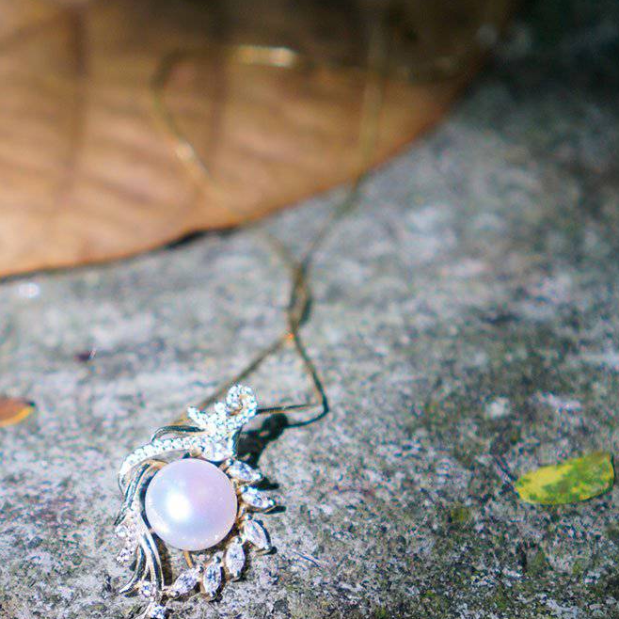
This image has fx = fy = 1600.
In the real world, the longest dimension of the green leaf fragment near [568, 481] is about 0.01 m.
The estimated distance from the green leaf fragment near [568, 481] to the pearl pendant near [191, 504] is 0.04 m.
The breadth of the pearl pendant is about 0.01 m.
